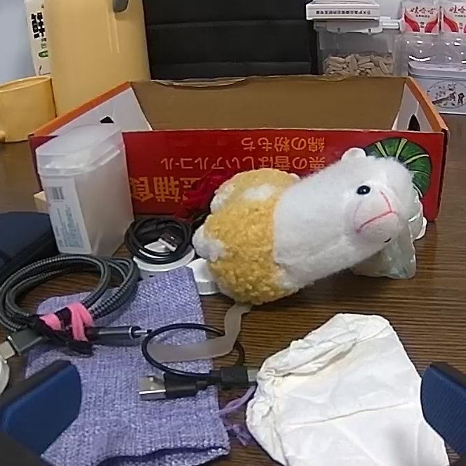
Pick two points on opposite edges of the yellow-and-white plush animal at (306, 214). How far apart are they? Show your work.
Physical size ≈ 11.5 cm
Endpoints: (206, 259), (407, 170)
Size in pixels = √((407 - 206)² + (259 - 170)²) = 220 px
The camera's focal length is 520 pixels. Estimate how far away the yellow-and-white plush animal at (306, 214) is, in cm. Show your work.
Distance = focal length · physical size / size in pixels = 520 · 11.5 / 220 = 27.2 cm
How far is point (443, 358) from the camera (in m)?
0.25
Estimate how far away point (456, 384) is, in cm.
11.5
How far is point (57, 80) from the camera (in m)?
0.66
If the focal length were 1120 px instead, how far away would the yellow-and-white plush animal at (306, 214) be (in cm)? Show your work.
Distance = focal length · physical size / size in pixels = 1120 · 11.5 / 220 = 58.5 cm
